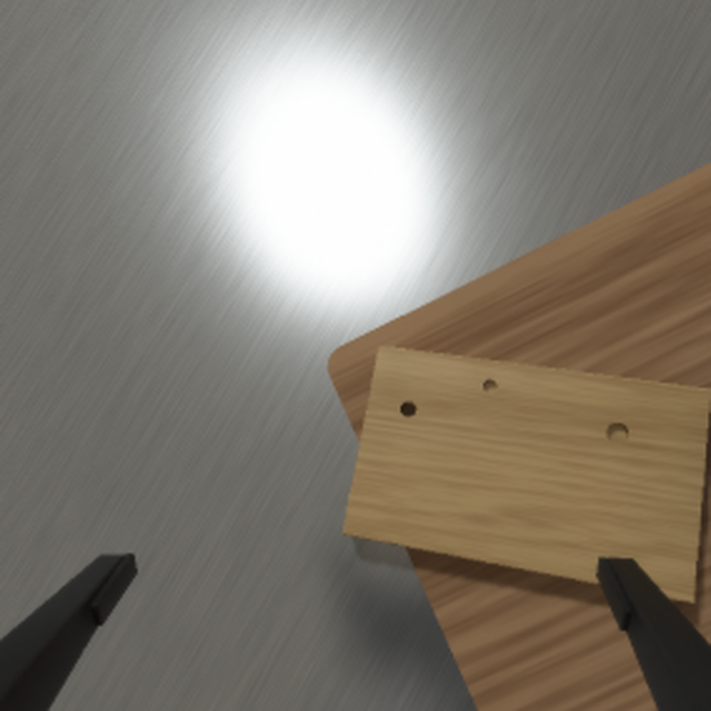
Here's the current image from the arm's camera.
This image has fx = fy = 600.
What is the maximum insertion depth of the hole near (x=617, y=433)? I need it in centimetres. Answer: 0.3
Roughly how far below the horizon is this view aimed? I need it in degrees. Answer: 69
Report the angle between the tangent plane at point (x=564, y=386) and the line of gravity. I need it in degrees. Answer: 90
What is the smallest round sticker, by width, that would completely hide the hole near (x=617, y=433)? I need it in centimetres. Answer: 0.7
